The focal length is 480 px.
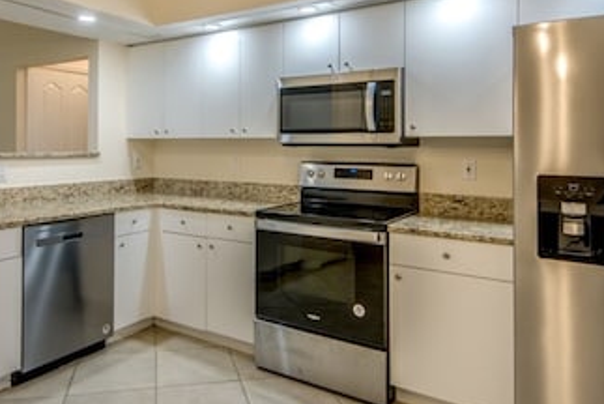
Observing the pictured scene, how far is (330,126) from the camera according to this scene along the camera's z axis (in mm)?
2893

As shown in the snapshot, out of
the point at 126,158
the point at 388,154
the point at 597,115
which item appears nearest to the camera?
the point at 597,115

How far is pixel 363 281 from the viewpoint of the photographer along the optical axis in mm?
2579

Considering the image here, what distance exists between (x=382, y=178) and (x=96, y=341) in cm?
204

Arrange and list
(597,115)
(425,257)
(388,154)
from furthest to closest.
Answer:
1. (388,154)
2. (425,257)
3. (597,115)

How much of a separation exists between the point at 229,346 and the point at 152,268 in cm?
75

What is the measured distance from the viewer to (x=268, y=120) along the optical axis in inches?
124

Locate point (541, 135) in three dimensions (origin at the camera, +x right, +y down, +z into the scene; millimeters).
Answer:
(896, -270, 1975)

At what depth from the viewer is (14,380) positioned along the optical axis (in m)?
2.54

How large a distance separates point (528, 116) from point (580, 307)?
0.73 metres

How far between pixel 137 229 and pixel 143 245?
135 mm

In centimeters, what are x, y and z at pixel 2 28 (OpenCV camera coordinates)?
(-288, -166, 412)

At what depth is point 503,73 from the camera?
249cm

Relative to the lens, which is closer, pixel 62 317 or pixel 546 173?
pixel 546 173

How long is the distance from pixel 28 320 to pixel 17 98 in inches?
97.9

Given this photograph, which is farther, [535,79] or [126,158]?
[126,158]

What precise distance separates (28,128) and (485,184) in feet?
12.5

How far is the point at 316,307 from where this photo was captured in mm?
2727

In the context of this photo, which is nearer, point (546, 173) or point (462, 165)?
point (546, 173)

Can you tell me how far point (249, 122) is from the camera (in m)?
3.21

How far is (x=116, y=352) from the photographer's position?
9.97 ft

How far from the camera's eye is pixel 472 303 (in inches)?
94.6

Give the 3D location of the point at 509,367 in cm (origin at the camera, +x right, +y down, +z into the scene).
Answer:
(89, 71, 238)
